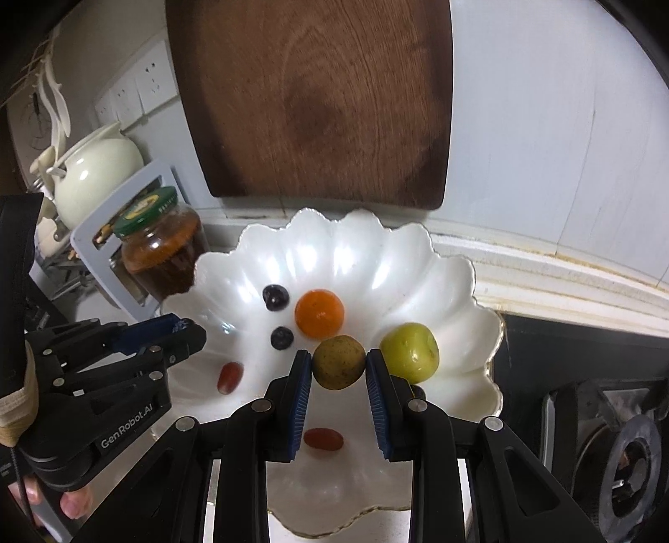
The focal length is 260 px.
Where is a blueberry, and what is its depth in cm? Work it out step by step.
Location: (275, 296)
Edges: (271, 284), (280, 310)
Size in the image = √((280 - 271)² + (310 - 284)²) = 28 px
True size ≈ 2.7 cm
Distance from the camera = focal length · true size / size in the image = 260 · 2.7 / 28 = 25.1 cm
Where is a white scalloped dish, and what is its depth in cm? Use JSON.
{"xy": [389, 277], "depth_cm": 26.0}
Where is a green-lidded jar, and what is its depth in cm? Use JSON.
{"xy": [161, 234], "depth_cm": 20.3}
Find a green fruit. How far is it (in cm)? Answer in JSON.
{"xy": [409, 349], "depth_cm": 17.2}
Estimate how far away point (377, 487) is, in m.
0.120
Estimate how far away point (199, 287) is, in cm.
23.4
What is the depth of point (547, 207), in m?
0.190
